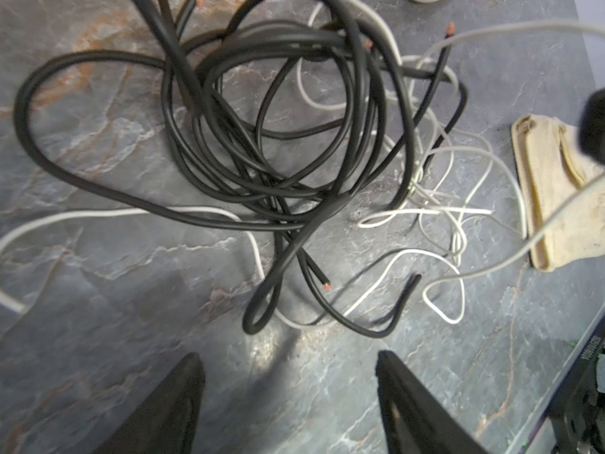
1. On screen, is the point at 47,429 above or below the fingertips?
below
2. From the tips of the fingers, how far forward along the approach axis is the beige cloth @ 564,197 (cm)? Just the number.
17.3
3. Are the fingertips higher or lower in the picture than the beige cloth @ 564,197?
lower
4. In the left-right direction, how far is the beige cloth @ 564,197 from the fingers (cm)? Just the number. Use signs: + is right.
+28.2
